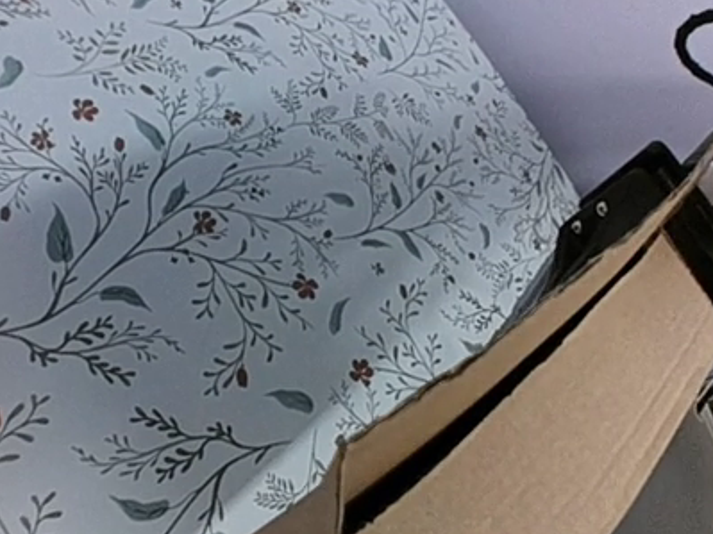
pixel 408,179 distance to camera: 0.491m
farther from viewpoint pixel 11,411 vs pixel 651,36: pixel 651,36
pixel 419,124 observed depth: 0.540m
pixel 587,379 depth: 0.156m
